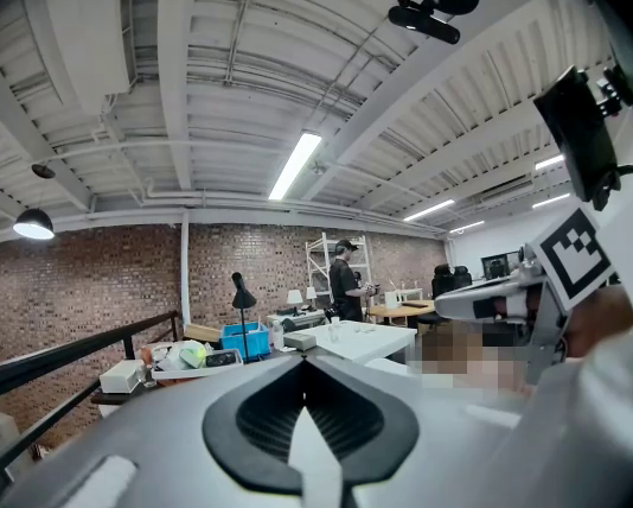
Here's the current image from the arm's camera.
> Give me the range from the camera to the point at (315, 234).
12 ft.
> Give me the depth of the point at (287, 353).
3 ft.
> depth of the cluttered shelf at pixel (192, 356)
2 ft.
